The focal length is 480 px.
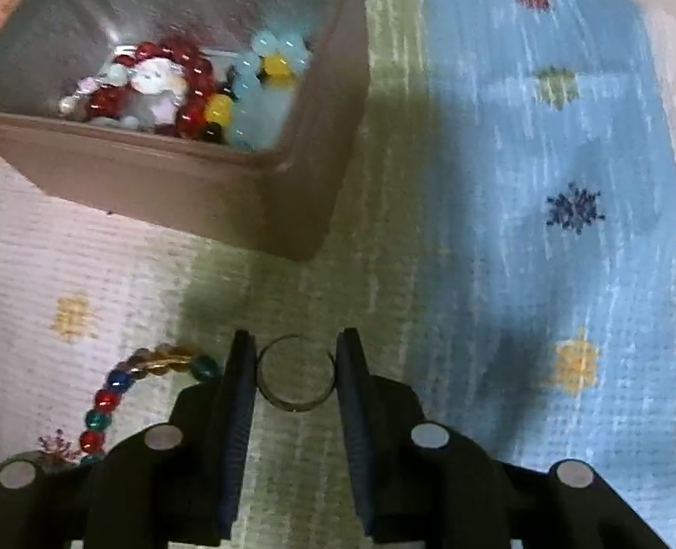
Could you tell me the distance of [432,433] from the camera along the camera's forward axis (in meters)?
0.082

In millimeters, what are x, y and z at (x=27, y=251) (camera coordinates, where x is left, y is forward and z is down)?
(140, 185, -8)

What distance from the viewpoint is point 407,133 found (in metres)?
0.187

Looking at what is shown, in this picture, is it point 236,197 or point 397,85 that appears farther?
point 397,85

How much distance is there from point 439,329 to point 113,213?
0.456ft

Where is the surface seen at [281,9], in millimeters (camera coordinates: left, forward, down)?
(22, 173, -107)

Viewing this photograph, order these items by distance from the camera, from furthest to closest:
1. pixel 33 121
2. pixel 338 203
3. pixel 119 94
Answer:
pixel 119 94
pixel 338 203
pixel 33 121

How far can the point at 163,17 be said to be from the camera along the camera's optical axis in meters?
0.191

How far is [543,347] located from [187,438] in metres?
0.121

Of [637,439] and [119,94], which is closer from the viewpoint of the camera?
[637,439]

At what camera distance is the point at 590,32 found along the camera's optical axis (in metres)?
0.189

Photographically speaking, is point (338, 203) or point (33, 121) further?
point (338, 203)

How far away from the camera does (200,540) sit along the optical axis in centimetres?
6.7

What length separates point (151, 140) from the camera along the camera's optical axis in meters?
0.115

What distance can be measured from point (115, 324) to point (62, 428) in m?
0.050

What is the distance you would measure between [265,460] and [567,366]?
0.108 metres

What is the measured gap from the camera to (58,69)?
18.3 cm

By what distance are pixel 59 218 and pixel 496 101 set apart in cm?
19.9

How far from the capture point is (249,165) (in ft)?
0.373

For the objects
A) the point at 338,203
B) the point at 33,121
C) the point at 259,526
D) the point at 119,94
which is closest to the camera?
the point at 33,121

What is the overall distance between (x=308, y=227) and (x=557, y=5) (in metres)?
0.174

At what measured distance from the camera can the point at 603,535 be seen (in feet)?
0.188

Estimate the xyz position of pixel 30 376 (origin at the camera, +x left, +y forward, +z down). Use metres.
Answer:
(0.127, 0.168, 0.046)
